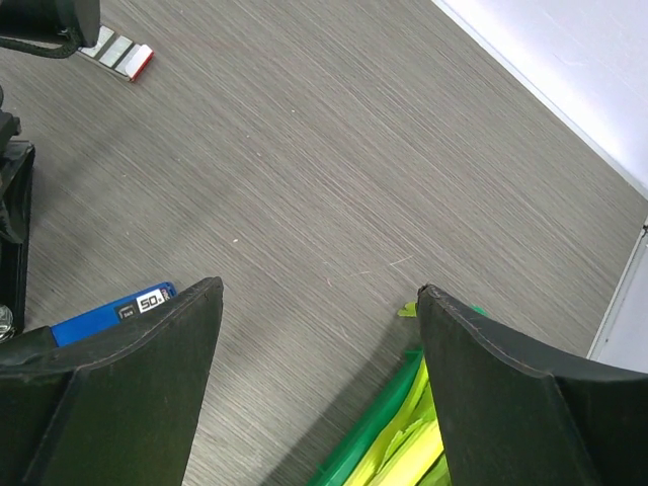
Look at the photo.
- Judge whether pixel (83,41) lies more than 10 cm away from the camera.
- Yep.
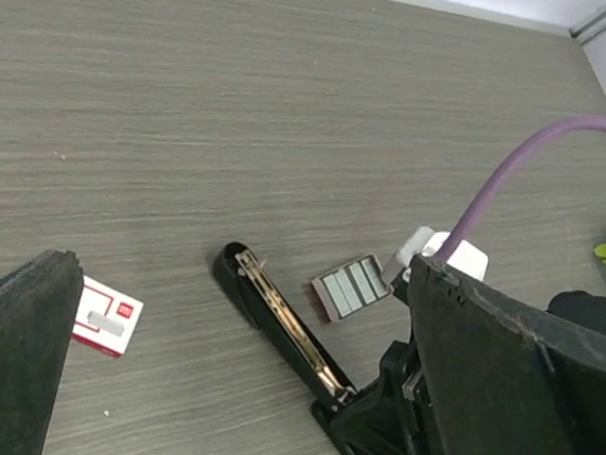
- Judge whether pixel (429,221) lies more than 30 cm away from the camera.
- Yep.
